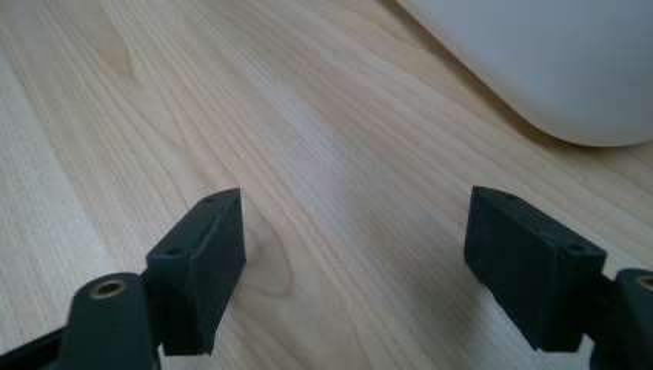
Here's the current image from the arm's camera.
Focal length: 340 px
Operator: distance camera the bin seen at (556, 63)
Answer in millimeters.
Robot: 101 millimeters
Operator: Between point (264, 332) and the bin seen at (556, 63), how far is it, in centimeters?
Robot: 11.8 centimeters
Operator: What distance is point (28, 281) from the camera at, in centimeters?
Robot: 10.0 centimeters
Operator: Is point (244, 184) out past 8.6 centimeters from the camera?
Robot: yes
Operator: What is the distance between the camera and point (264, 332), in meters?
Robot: 0.093 meters
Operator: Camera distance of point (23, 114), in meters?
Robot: 0.133 meters
